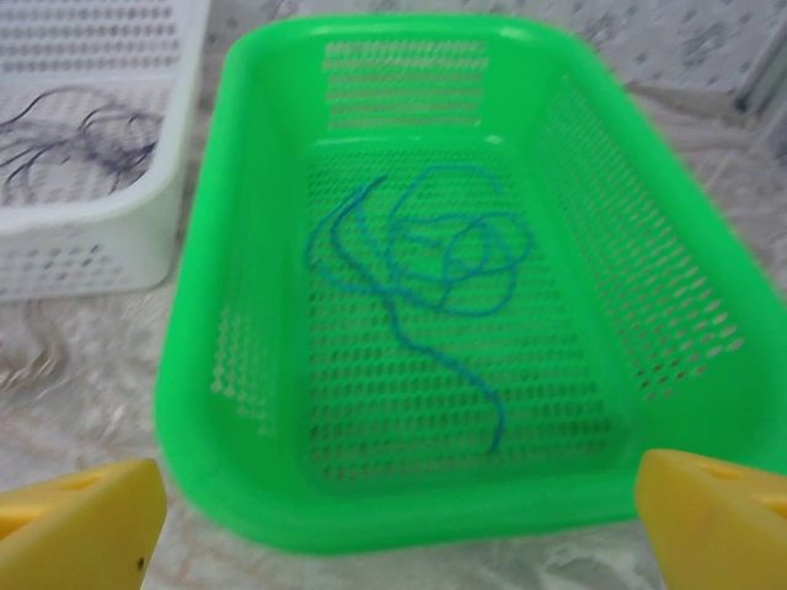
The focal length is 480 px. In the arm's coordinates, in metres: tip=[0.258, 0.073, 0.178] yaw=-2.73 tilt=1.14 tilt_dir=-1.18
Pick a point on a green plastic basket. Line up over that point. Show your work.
Green plastic basket: at (234, 246)
Where the gripper would land: (394, 555)
Offset right in the image ≈ -0.077 m
Offset up in the image ≈ 0.139 m
Image right, in the arm's axes = (cos(yaw), sin(yaw)) = (cos(-2.73), sin(-2.73)) = (-0.916, -0.400)
Image up, in the arm's axes = (-sin(yaw), cos(yaw)) = (0.400, -0.916)
Move = offset right * image right + offset up * image up = -0.077 * (-0.916, -0.400) + 0.139 * (0.400, -0.916) = (0.126, -0.097) m
New position = tip + move = (0.258, 0.073) + (0.126, -0.097) = (0.384, -0.024) m
Length of the move = sqrt(0.126^2 + (-0.097)^2) = 0.159 m
Lined up before moving (within 0.02 m)? 0.159 >= 0.02, so no
